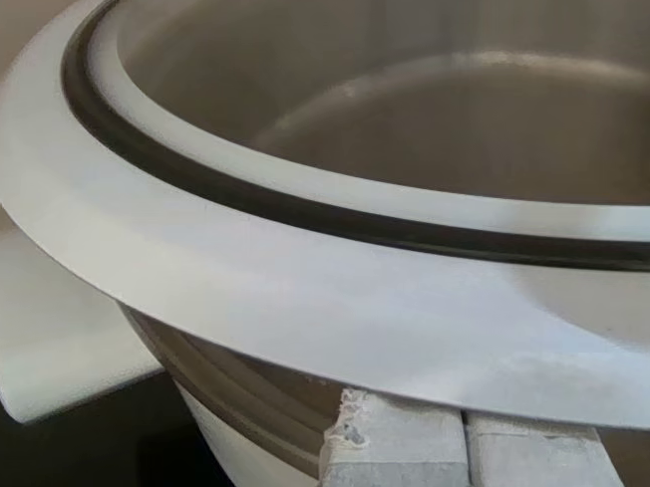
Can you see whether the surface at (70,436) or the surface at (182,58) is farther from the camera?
surface at (70,436)
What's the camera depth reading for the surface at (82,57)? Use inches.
6.2
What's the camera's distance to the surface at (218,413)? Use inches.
6.0
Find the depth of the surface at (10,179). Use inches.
4.9
